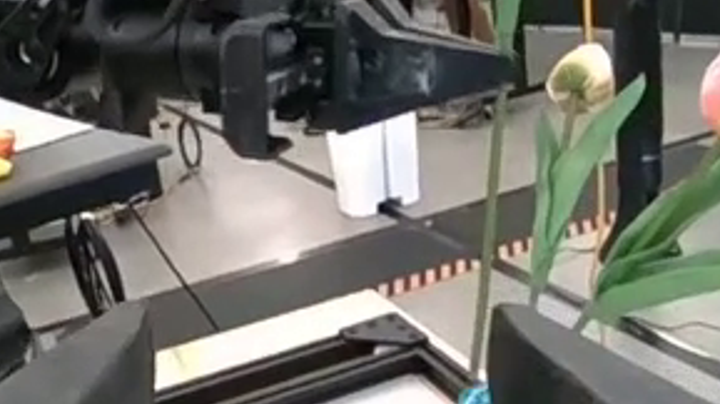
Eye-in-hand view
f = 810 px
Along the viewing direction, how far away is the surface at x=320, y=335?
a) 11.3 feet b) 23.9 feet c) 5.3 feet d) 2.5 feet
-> d) 2.5 feet
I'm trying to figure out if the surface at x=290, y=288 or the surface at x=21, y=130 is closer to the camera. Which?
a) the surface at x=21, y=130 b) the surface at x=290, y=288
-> a) the surface at x=21, y=130
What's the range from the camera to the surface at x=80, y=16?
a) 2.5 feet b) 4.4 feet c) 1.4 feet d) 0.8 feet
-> c) 1.4 feet
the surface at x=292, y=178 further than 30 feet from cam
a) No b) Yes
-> a) No
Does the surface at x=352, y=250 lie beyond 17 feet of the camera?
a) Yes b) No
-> b) No
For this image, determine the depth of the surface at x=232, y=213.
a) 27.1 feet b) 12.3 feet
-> b) 12.3 feet
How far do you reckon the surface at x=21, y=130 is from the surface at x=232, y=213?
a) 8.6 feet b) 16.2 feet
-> a) 8.6 feet
